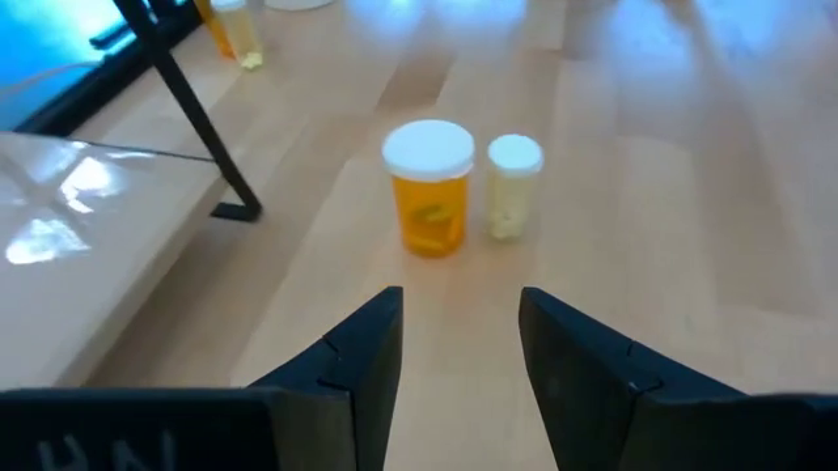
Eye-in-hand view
### Determine where the smaller bottle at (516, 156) lies with respect to the gripper's fingertips, reporting x, y, z in inches with camera axes x right, y down, z forward.
1.4, -2.4, 4.0

